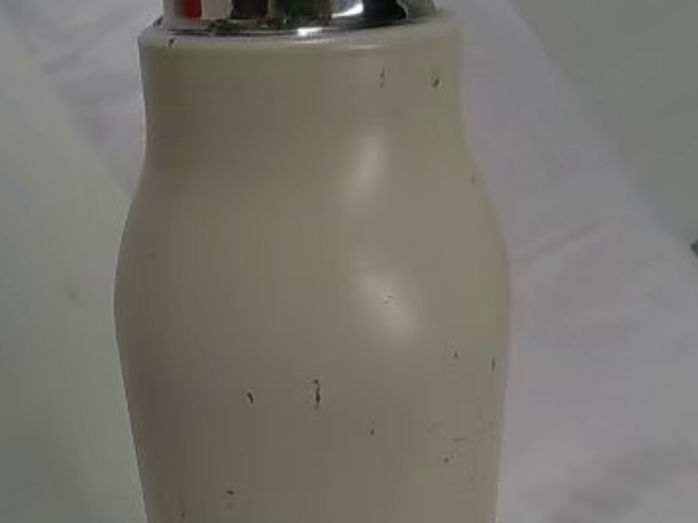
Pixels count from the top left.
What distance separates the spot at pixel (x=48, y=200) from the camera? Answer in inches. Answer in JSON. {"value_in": 18.3}
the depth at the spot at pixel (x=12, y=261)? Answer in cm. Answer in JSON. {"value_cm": 38.2}
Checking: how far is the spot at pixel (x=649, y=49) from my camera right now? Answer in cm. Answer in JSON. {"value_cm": 76.0}
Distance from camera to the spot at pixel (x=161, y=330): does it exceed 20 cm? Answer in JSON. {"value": false}
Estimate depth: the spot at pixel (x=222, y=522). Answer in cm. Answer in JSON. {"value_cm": 12.9}
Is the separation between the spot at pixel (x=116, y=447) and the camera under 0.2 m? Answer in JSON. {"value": false}
